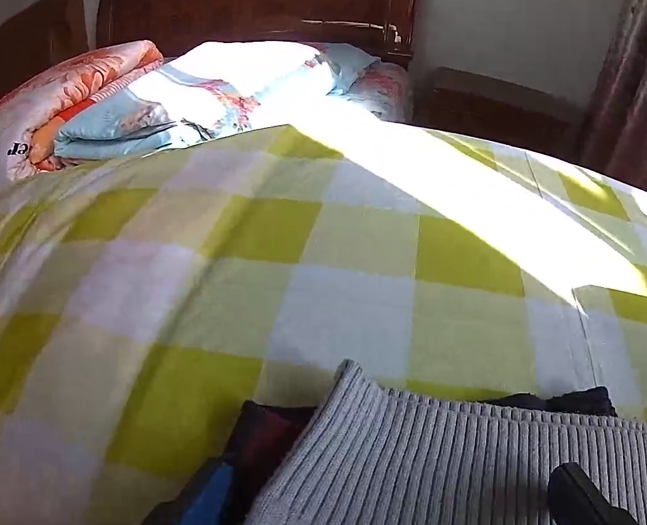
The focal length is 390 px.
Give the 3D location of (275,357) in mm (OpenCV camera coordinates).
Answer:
(-20, 37, 152)

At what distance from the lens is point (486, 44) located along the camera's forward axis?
4.124 ft

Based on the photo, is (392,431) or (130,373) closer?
(392,431)

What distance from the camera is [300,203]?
0.230m

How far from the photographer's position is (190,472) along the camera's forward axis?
117 mm

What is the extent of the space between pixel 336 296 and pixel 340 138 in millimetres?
168

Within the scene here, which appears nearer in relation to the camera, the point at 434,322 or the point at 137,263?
the point at 434,322

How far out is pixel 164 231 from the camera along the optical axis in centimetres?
21.1

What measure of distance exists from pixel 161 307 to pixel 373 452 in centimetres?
11.9

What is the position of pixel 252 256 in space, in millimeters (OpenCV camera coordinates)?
(-36, -4, 197)

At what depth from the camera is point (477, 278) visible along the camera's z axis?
181mm

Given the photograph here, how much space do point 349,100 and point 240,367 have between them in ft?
3.107

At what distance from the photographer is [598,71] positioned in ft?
3.668

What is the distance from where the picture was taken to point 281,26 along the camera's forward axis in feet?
4.359

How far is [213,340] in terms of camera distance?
0.159 m

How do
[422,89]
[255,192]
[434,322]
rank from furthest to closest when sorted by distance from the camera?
[422,89]
[255,192]
[434,322]

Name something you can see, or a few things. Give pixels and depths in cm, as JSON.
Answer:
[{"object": "green-checked bed sheet", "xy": [268, 264], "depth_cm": 19.2}, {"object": "grey ribbed hem", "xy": [458, 460], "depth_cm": 10.5}]

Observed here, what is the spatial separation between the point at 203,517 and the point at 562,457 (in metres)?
0.116
